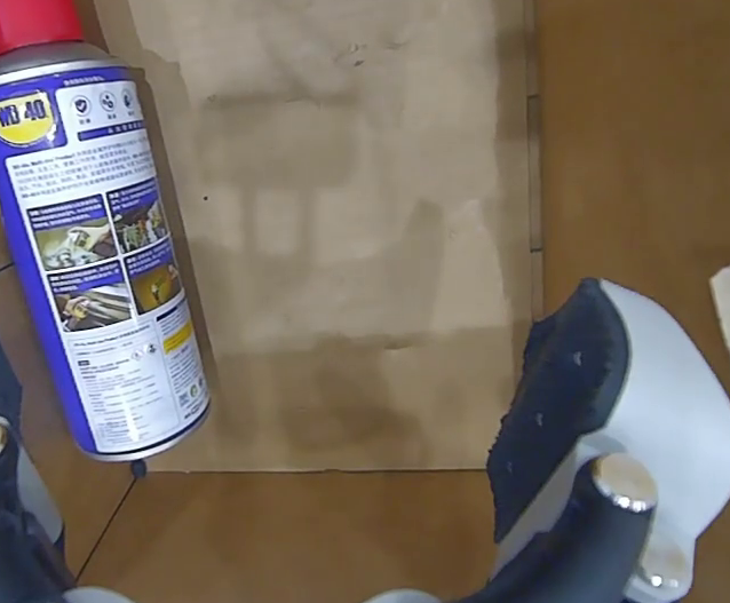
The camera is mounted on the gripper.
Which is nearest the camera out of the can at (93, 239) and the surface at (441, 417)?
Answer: the can at (93, 239)
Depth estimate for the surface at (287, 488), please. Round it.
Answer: 28 cm
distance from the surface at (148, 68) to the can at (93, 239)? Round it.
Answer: 9 cm
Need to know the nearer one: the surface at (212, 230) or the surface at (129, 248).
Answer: the surface at (129, 248)
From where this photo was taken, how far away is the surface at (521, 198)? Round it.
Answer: 24 cm
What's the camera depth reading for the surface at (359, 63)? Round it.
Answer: 22 cm
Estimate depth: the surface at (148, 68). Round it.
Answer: 22 cm
